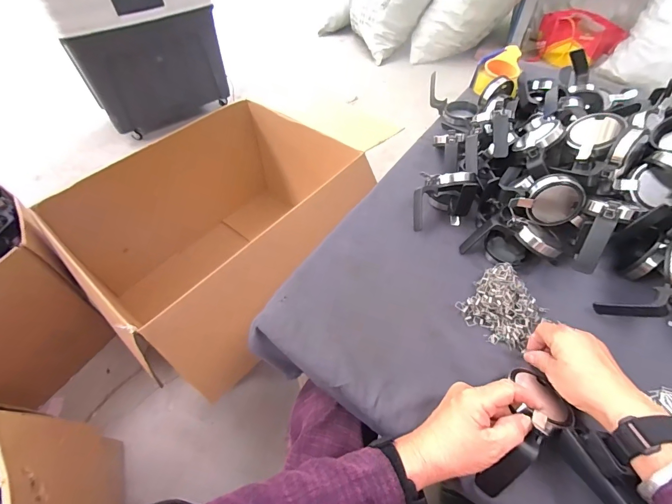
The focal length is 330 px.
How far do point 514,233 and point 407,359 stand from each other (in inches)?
9.15

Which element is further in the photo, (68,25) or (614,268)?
(68,25)

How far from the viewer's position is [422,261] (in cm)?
50.2

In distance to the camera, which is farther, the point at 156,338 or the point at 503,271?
the point at 156,338

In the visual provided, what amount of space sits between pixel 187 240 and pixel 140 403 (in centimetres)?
53.6

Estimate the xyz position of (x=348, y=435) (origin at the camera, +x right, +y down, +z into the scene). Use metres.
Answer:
(0.015, 0.233, 0.423)

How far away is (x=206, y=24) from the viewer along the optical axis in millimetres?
1390

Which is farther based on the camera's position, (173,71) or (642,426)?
(173,71)

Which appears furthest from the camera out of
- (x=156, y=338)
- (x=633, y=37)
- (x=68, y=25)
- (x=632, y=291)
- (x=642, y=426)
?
(x=633, y=37)

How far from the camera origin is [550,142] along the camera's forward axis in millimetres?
485

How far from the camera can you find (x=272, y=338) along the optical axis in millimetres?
437

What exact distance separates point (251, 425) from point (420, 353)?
22.89 inches

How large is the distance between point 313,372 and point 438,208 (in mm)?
337

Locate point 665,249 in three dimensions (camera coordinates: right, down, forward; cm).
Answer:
(41.0, -0.3, 41.5)

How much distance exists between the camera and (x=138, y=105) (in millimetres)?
1420

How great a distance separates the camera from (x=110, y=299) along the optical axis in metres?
0.972

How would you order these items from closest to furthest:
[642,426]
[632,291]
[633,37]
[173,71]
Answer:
[642,426] < [632,291] < [173,71] < [633,37]

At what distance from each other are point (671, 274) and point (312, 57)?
203.3 cm

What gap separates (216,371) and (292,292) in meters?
0.309

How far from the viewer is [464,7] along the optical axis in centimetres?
169.2

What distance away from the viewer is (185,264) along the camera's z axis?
1.175m

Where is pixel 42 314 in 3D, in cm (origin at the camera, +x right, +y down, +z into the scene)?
(-65.8, 14.0, 74.7)

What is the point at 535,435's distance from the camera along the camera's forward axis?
0.317 metres
